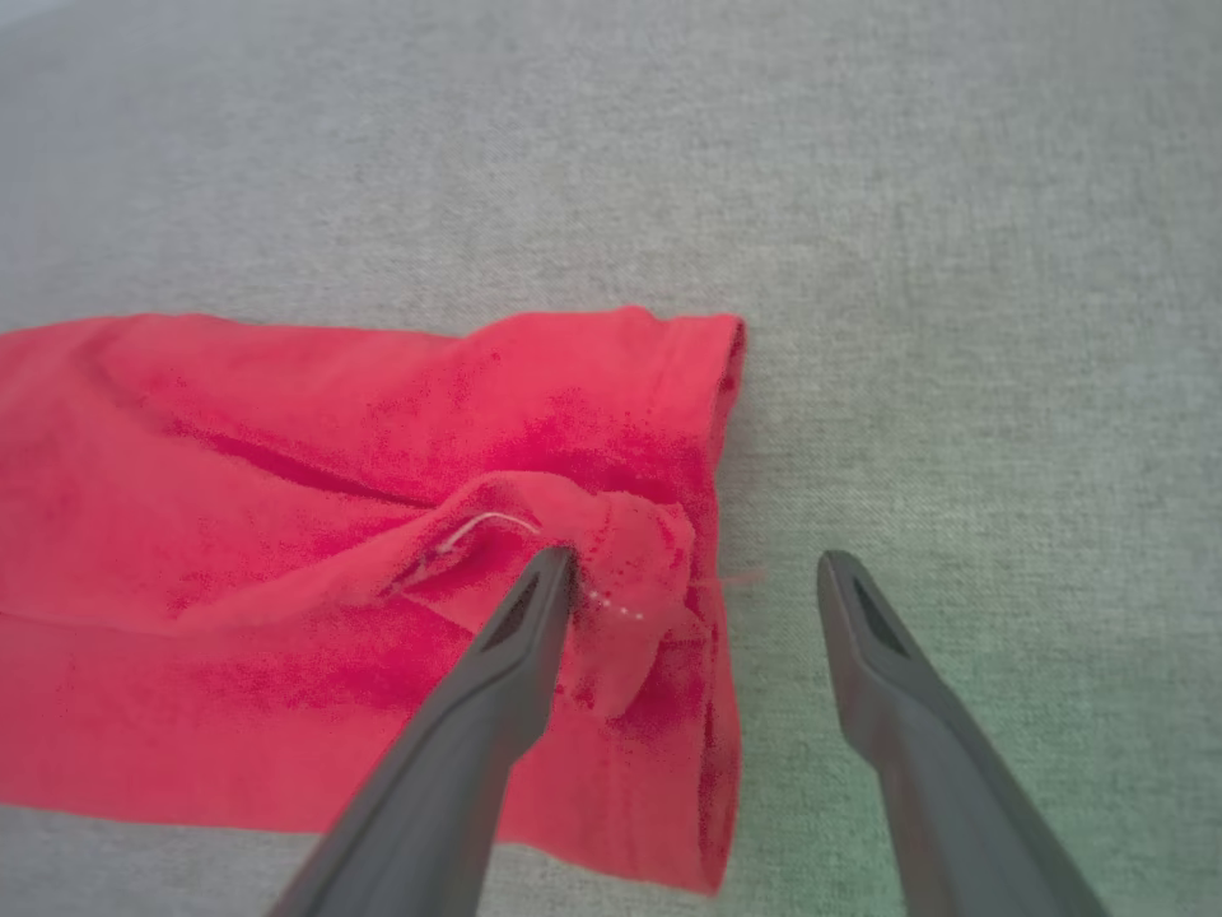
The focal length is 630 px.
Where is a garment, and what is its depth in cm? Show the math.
Location: (190, 445)
Endpoints: (303, 831), (309, 328)
Apparent span = sqrt((309 - 303)**2 + (831 - 328)**2) = 503 px
True span ~ 12.5 cm
Distance = focal length * true span / apparent span = 630 * 12.5 / 503 = 15.7 cm
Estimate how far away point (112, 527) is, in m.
0.16
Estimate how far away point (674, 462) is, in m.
0.12
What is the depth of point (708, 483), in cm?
12.6
